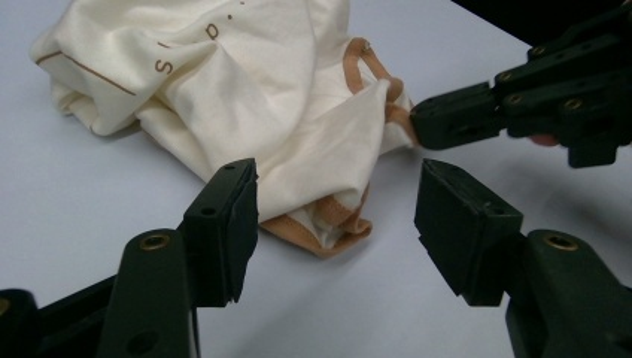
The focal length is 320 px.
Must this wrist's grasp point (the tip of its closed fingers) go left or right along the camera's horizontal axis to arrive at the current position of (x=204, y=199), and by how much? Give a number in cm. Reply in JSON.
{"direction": "left", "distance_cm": 3.6}

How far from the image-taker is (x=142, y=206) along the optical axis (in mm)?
161

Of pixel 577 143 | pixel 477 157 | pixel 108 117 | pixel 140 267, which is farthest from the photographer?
pixel 477 157

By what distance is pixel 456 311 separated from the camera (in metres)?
0.159

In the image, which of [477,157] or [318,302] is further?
[477,157]

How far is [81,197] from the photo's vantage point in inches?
6.24

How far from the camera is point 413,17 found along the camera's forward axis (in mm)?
353

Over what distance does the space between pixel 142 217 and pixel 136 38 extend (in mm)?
87

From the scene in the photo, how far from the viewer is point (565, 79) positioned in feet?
0.496

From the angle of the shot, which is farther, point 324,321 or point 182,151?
point 182,151

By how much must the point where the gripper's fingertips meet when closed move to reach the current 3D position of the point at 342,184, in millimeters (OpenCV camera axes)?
(2, -5, 29)

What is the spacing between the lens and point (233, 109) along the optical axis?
0.541 ft

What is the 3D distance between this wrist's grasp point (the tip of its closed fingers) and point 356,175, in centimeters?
3.3

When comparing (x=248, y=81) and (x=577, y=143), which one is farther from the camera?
(x=248, y=81)

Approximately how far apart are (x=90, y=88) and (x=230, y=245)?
138mm

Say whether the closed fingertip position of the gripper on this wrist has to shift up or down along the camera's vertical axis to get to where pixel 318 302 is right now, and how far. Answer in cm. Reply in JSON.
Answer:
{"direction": "down", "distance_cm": 4.9}

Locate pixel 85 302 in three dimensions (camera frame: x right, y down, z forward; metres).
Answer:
(-0.044, 0.023, 0.061)

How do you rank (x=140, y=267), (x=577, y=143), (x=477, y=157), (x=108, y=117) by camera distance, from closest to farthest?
(x=140, y=267), (x=577, y=143), (x=108, y=117), (x=477, y=157)

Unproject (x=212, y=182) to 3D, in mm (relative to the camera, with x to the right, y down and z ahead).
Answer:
(-27, 1, 85)

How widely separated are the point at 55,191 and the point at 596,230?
0.317 metres

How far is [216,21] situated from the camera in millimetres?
185

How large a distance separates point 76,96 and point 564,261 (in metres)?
0.225

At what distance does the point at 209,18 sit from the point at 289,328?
0.169 m

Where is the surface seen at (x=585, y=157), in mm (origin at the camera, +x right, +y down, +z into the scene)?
(125, -10, 149)

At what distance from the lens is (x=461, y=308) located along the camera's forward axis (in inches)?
6.29

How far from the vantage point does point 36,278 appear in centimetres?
13.4

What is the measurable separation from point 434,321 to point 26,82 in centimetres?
27.0
